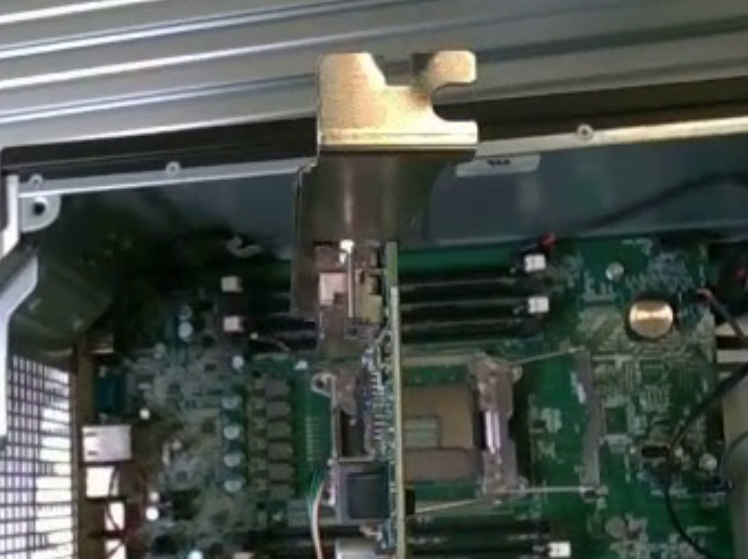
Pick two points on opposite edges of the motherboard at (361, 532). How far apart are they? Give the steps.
Real size ≈ 30.2 cm
Endpoints: (94, 532), (729, 532)
Size in pixels = 729 - 94 = 635 px
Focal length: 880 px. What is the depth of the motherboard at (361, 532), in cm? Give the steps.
Distance from the camera = focal length * real size / size in pixels = 880 * 30.2 / 635 = 41.9 cm
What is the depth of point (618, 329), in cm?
41.9
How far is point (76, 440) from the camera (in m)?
0.418
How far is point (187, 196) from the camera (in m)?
0.331
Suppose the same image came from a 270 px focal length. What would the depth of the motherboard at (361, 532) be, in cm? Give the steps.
Distance from the camera = focal length * real size / size in pixels = 270 * 30.2 / 635 = 12.8 cm
